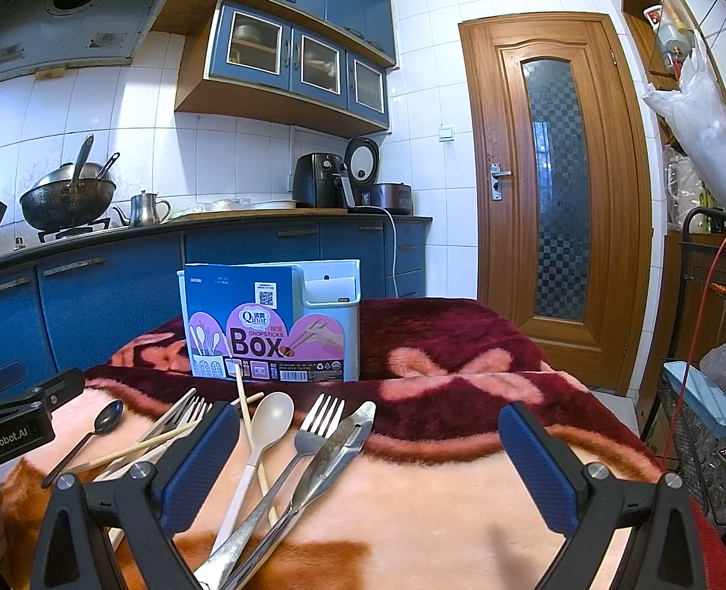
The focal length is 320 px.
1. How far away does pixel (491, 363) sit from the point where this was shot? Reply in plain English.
Seen from the camera, pixel (491, 363) lies at a depth of 32.4 centimeters.
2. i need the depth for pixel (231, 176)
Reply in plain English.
The z-distance from the camera to pixel (231, 176) is 124.5 centimeters.
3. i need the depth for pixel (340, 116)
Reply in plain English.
From the viewpoint of this photo, pixel (340, 116) is 137.5 centimeters away.
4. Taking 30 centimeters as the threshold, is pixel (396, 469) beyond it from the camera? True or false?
False.
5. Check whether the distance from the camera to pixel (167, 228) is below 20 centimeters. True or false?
False.
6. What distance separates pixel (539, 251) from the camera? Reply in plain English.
Pixel (539, 251) is at a depth of 128.2 centimeters.
